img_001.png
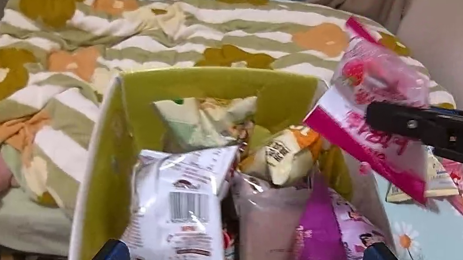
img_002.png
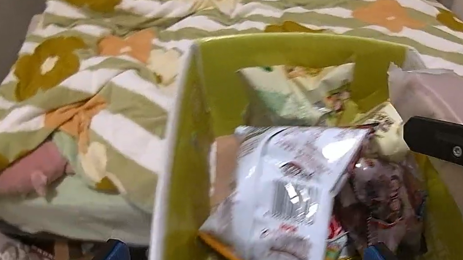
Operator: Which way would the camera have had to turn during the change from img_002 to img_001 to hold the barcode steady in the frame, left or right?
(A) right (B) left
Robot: B
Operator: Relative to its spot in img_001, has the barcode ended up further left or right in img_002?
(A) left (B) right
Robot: B
